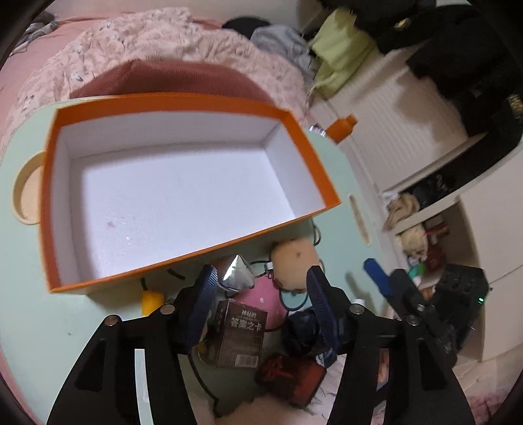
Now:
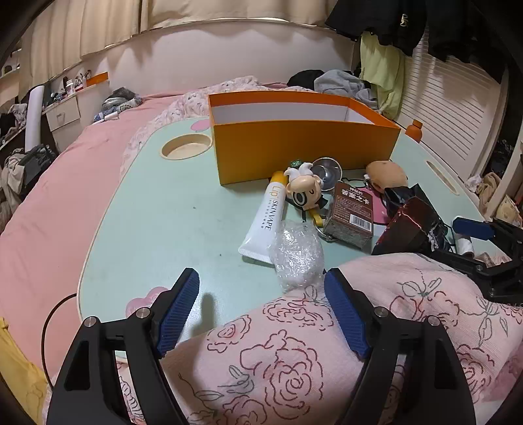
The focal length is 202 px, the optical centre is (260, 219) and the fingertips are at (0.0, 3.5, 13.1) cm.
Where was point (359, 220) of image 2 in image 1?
[245, 358]
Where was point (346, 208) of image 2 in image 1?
[233, 349]
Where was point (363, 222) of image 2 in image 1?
[250, 359]
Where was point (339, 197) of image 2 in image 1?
[227, 333]
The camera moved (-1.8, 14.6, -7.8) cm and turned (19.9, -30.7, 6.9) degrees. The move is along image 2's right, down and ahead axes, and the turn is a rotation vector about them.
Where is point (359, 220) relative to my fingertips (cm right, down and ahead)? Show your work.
Same point in image 1: (245, 358)
Lens distortion: too large to triangulate
Estimated depth ≈ 15.1 cm
Right of the camera ≈ 8.1 cm
Down from the camera ≈ 0.1 cm
Offset = (right, down, depth) - fingertips = (8.1, 0.1, 15.1) - (0.0, 3.5, 13.1) = (8.1, -3.4, 2.0) cm
Between the fingers? no
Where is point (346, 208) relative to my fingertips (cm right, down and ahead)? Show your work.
Same point in image 1: (233, 349)
Lens distortion: too large to triangulate
Estimated depth ≈ 15.7 cm
Right of the camera ≈ 7.2 cm
Down from the camera ≈ -0.9 cm
Offset = (right, down, depth) - fingertips = (7.2, -0.9, 15.7) - (0.0, 3.5, 13.1) = (7.2, -4.4, 2.6) cm
Between the fingers? no
